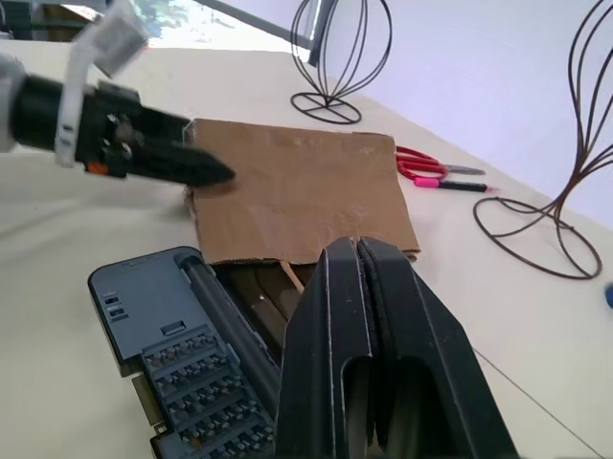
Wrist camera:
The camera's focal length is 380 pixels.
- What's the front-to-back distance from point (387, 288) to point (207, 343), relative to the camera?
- 6.3 inches
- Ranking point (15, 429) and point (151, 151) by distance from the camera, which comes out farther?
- point (151, 151)
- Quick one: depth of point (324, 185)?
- 14.2 inches
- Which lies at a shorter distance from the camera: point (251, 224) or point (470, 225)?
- point (251, 224)
